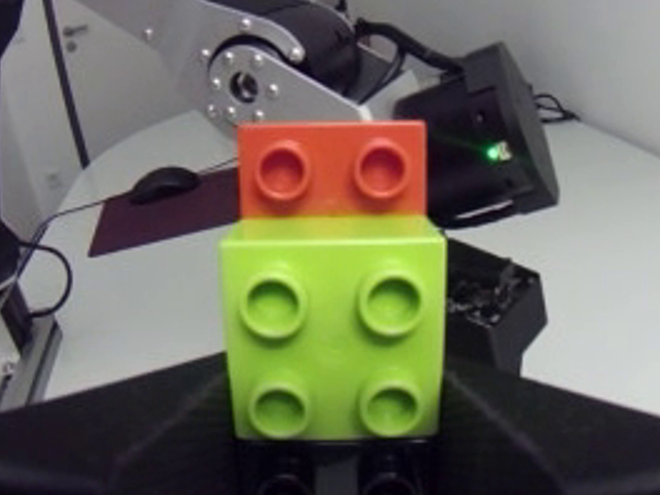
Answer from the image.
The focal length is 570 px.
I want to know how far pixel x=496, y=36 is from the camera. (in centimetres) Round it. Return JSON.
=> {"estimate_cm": 124}
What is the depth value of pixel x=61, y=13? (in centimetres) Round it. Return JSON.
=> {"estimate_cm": 252}
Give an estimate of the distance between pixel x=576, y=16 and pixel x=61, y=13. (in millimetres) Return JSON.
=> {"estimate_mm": 2569}
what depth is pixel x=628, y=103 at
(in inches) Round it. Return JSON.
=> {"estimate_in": 33}
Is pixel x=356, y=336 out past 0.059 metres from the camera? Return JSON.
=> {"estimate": true}
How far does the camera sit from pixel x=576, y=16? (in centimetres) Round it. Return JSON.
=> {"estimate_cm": 91}
